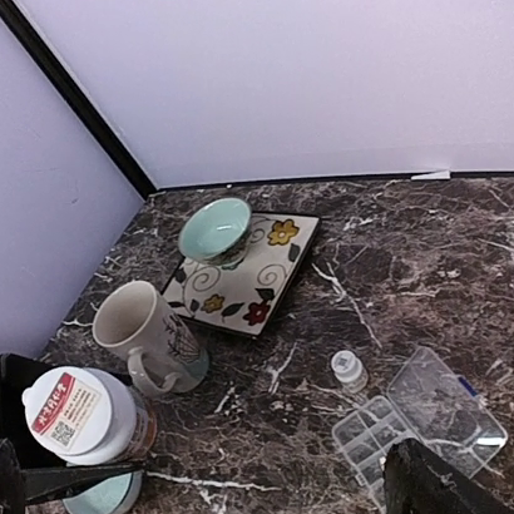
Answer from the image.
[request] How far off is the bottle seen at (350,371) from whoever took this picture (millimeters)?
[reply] 394mm
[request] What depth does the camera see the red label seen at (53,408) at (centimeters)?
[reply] 16.9cm
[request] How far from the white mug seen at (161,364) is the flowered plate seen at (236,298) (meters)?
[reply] 0.158m
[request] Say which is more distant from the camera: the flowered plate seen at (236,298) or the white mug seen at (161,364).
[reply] the flowered plate
